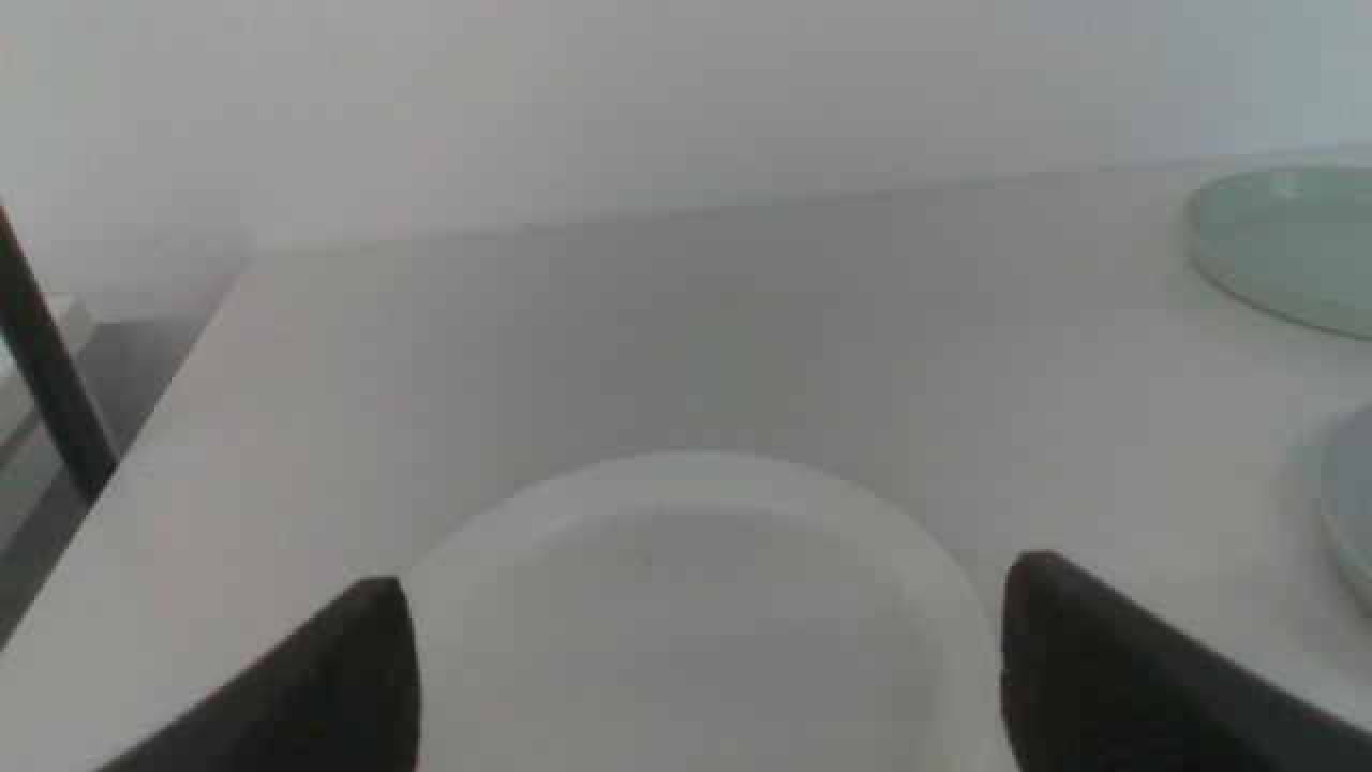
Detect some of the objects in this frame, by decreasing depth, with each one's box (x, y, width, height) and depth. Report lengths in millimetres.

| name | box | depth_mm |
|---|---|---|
| light green plate | [1183, 167, 189, 170] | 531 |
| white plate | [1318, 405, 54, 202] | 366 |
| white plate | [405, 452, 592, 320] | 321 |

